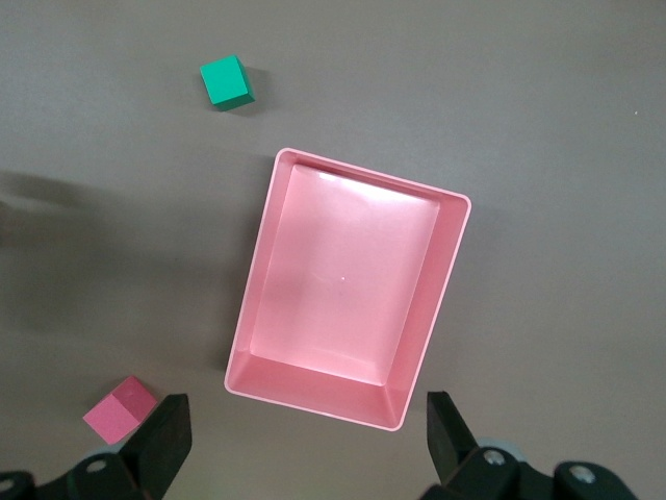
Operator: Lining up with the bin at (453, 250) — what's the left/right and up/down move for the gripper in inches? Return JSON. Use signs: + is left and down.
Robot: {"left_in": -6.2, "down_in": -0.9}
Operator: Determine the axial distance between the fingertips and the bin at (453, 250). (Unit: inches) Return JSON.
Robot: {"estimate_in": 13.2}
